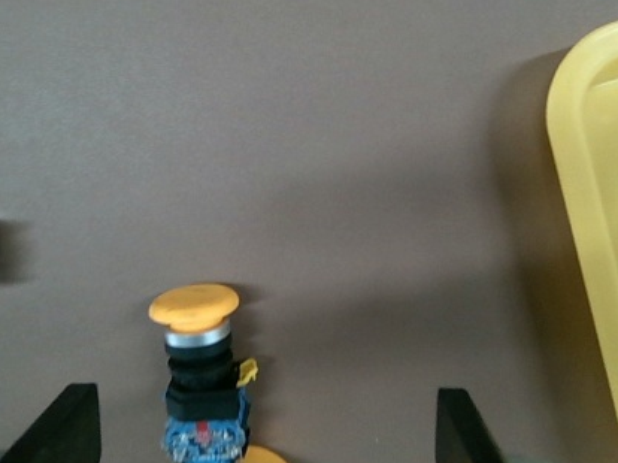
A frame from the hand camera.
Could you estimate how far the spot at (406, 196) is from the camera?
~26.6 cm
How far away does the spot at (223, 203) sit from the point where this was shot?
~26.8 cm
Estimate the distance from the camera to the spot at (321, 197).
~26.7 cm
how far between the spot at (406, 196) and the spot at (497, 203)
~4.2 cm
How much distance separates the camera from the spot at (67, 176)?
~26.6 cm
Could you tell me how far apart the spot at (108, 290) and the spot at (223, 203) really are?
~6.9 cm
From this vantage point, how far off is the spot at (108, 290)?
~27.5 cm
